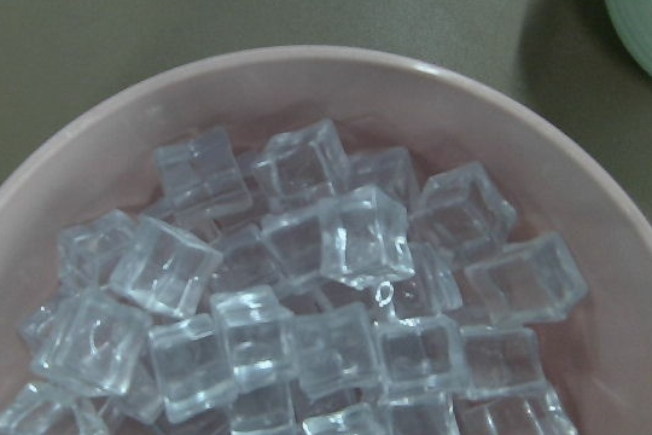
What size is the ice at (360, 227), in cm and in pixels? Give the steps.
True size ≈ 2.9 cm
Edge pixels: (356, 188), (368, 285)
Size in the image = √((368 - 356)² + (285 - 188)²) = 98 px
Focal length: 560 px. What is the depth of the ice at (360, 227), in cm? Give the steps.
Distance = focal length · true size / size in the image = 560 · 2.9 / 98 = 16.6 cm
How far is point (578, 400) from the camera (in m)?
0.175
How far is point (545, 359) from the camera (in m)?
0.181
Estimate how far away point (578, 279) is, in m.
0.161
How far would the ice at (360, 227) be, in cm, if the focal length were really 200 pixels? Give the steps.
Distance = focal length · true size / size in the image = 200 · 2.9 / 98 = 5.9 cm
